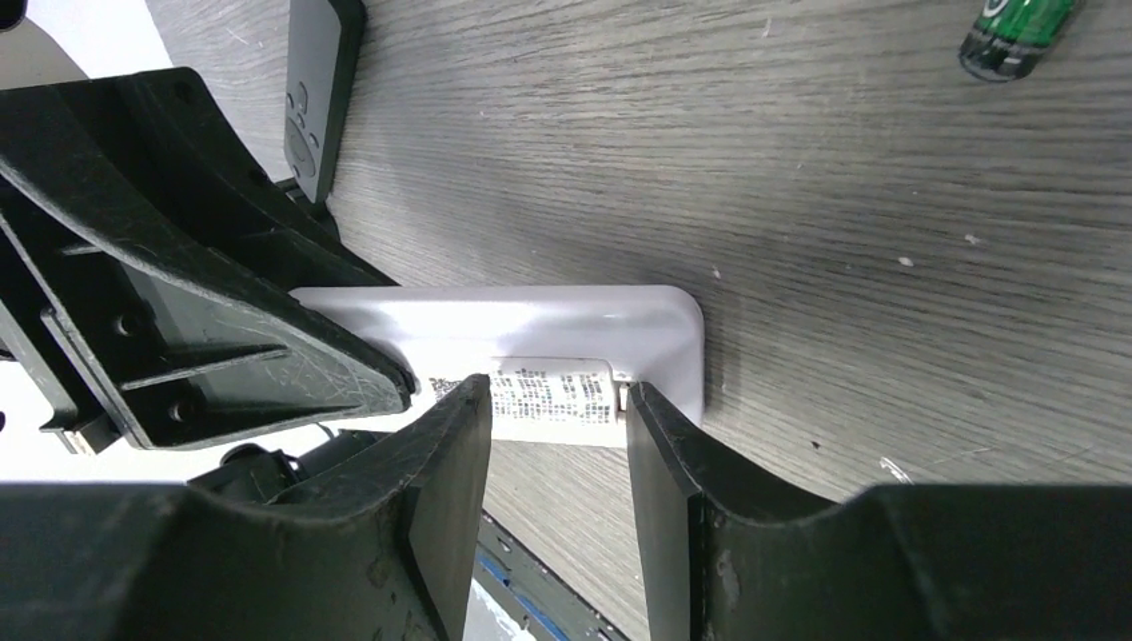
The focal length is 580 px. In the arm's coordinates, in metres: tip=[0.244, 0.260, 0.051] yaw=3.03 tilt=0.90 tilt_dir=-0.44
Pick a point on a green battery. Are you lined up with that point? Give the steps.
Green battery: pixel (1016, 32)
Spot straight below the gripper: (557, 387)
Offset right in the picture ~ 0.061 m
Offset up in the picture ~ 0.088 m
Picture right, in the arm's axes = (cos(yaw), sin(yaw)) = (cos(3.03), sin(3.03)) = (-0.994, 0.111)
Picture up, in the arm's axes = (-sin(yaw), cos(yaw)) = (-0.111, -0.994)
Move = offset right * picture right + offset up * picture up = 0.061 * (-0.994, 0.111) + 0.088 * (-0.111, -0.994) = (-0.070, -0.081) m
Target = tip + move = (0.244, 0.260) + (-0.070, -0.081) = (0.174, 0.179) m
Length of the move = sqrt((-0.070)**2 + (-0.081)**2) = 0.107 m
Lined up (within 0.02 m)? 0.107 >= 0.02, so no
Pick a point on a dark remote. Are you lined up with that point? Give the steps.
Dark remote: pixel (321, 94)
Spot straight below the gripper: (557, 387)
Offset right in the picture ~ -0.190 m
Offset up in the picture ~ 0.032 m
Picture right, in the arm's axes = (cos(yaw), sin(yaw)) = (cos(3.03), sin(3.03)) = (-0.994, 0.111)
Picture up, in the arm's axes = (-sin(yaw), cos(yaw)) = (-0.111, -0.994)
Move = offset right * picture right + offset up * picture up = -0.190 * (-0.994, 0.111) + 0.032 * (-0.111, -0.994) = (0.185, -0.053) m
Target = tip + move = (0.244, 0.260) + (0.185, -0.053) = (0.429, 0.207) m
Length of the move = sqrt(0.185**2 + (-0.053)**2) = 0.192 m
Lined up (within 0.02 m)? 0.192 >= 0.02, so no
